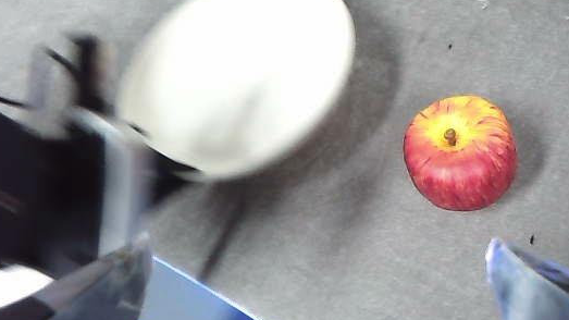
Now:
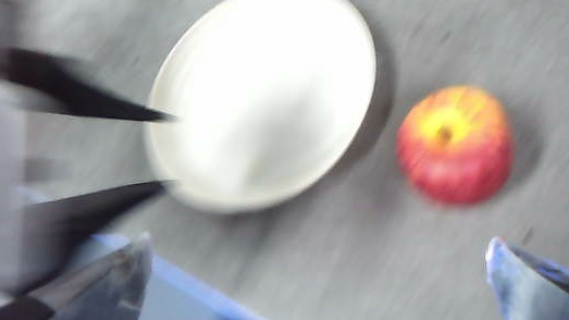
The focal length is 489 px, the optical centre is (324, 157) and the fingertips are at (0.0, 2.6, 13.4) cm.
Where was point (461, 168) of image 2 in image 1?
[466, 171]
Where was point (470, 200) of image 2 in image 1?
[474, 203]
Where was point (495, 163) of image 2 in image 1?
[499, 168]
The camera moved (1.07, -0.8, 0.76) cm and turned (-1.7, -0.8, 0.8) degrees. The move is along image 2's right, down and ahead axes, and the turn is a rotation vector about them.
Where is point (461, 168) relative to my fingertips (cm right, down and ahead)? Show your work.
Match in image 1: (466, 171)
Lens distortion: small
Corrected for the turn = (466, 171) rotated by (1.7, 0.8, -0.8) degrees = (473, 154)
Shift in y = 154 - 168 = -14 px
Pixels from centre = 154 - 157 = -3 px
Depth = (focal length * move down - pixels from centre * move ahead) / shift = (489 * (-0.8) - (-3) * 0.76) / (-14) = (-391.2 - (-2.28)) / (-14) = -388.92 / (-14) = 27.8 cm
Right of the camera = (x - centre x) * depth / focal length = (461 - 324) * 27.8 / 489 = 7.8 cm
Down from the camera = (y - centre y) * depth / focal length = (168 - 157) * 27.8 / 489 = 0.6 cm
Offset = (right, down, depth) - fingertips = (7.8, 0.6, 27.8) - (0.0, 2.6, 13.4) = (7.8, -2.0, 14.4) cm
If I closed now, would that point be between the fingertips? no
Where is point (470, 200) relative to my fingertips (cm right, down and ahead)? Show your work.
Match in image 1: (474, 203)
Lens distortion: small
Corrected for the turn = (474, 203) rotated by (1.7, 0.8, -0.8) degrees = (482, 186)
Shift in y = 186 - 200 = -14 px
Pixels from centre = 186 - 157 = 29 px
Depth = (focal length * move down - pixels from centre * move ahead) / shift = (489 * (-0.8) - 29 * 0.76) / (-14) = (-391.2 - 22.04) / (-14) = -413.24 / (-14) = 29.5 cm
Right of the camera = (x - centre x) * depth / focal length = (470 - 324) * 29.5 / 489 = 8.8 cm
Down from the camera = (y - centre y) * depth / focal length = (200 - 157) * 29.5 / 489 = 2.6 cm
Offset = (right, down, depth) - fingertips = (8.8, 2.6, 29.5) - (0.0, 2.6, 13.4) = (8.8, 0.0, 16.1) cm
If I closed now, would that point be between the fingertips? no
